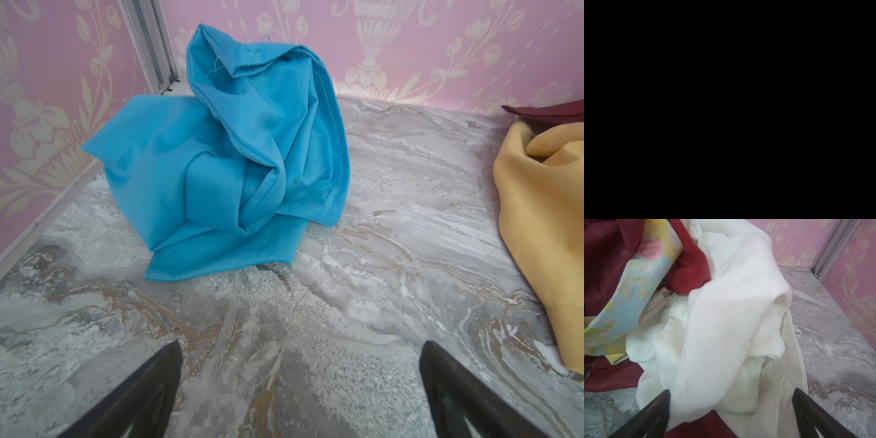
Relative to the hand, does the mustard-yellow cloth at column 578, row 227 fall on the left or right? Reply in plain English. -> Hmm, right.
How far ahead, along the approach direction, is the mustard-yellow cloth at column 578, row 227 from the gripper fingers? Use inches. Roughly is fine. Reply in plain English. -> Approximately 4 in.
